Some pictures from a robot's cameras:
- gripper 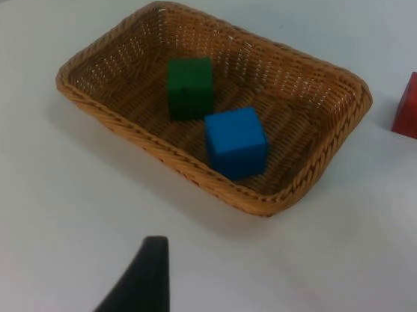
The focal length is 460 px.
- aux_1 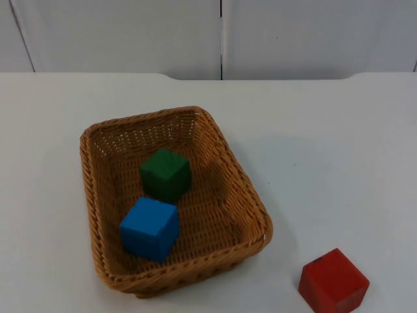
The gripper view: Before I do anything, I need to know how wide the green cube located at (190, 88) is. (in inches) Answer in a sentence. That'd be about 1.9 in.
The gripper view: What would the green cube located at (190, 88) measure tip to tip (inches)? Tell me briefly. Roughly 2.7 in at its longest.
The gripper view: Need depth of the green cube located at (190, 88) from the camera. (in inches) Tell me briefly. 18.9 in or so.
